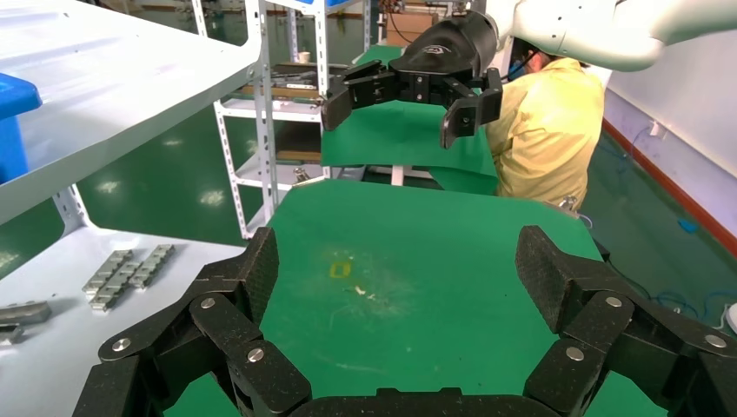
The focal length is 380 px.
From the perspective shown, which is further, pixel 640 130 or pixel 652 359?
pixel 640 130

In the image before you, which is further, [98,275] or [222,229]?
[222,229]

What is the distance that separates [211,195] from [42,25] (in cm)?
200.1

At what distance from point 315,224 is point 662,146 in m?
3.41

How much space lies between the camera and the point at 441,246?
0.66 metres

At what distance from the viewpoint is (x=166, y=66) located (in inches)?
19.38

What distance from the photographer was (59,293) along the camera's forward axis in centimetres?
68.7

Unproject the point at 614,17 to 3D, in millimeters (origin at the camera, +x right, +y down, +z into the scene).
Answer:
(328, -262, 501)

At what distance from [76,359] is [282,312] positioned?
0.35m

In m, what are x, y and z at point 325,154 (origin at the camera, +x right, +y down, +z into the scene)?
(-0.168, -0.225, 1.444)

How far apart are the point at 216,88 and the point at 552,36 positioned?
1.517 feet

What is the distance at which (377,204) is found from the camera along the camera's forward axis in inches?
29.72

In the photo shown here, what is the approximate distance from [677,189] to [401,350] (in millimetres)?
3226

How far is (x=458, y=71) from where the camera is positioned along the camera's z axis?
334mm

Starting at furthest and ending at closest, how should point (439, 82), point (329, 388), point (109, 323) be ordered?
point (109, 323), point (329, 388), point (439, 82)

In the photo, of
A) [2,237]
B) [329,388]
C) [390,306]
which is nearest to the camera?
[329,388]

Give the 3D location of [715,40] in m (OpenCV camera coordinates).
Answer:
(2.419, -1.209, 2.629)

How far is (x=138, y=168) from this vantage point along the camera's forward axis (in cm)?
267.5

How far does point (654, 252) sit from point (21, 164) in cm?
281.8

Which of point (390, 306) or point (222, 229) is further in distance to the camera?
point (222, 229)

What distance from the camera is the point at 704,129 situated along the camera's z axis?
103.39 inches

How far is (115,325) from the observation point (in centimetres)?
63.3

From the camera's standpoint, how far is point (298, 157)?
1.94 meters
